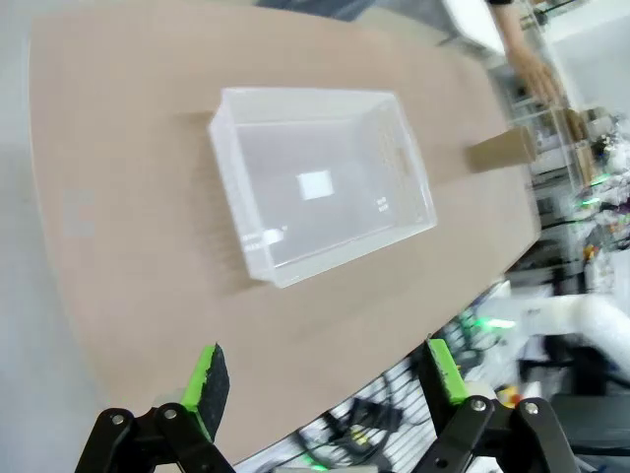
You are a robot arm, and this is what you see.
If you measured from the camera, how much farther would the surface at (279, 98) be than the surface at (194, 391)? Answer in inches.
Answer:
Approx. 10.4 inches
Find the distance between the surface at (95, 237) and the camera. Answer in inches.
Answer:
Approx. 12.5 inches
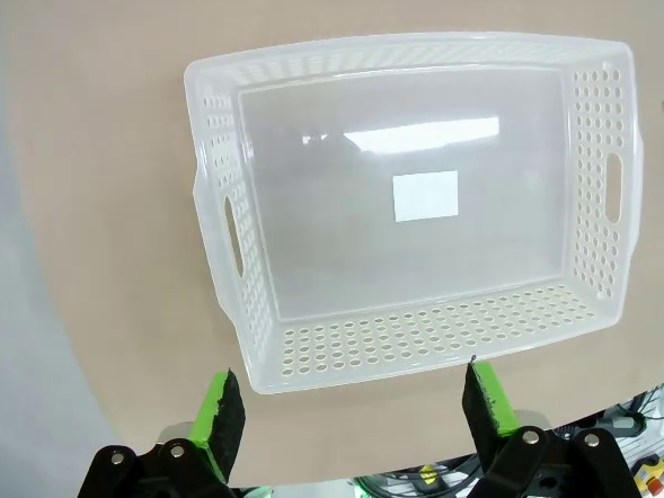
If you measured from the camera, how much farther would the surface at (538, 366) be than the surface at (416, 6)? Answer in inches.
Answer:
Approx. 4.3 inches
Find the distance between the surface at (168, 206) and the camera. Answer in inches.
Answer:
Approx. 11.6 inches
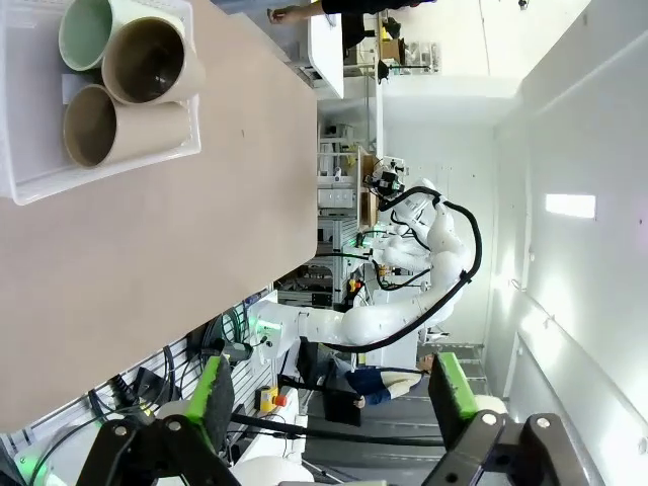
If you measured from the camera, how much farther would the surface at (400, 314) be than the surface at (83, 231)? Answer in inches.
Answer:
Approx. 25.7 inches
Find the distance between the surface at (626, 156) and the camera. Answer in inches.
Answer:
Approx. 70.4 inches
